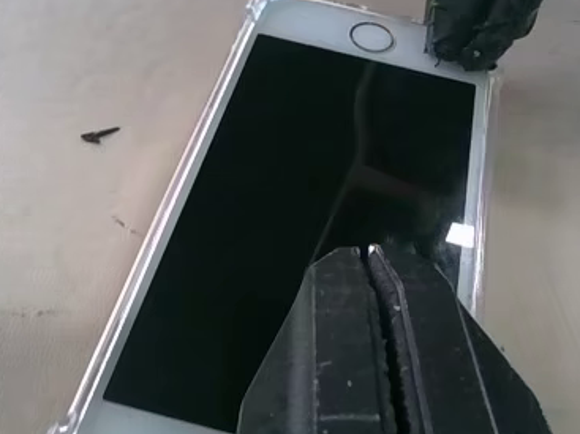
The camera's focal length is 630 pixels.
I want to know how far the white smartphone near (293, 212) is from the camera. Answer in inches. 4.8 inches
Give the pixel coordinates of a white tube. white tube not visible
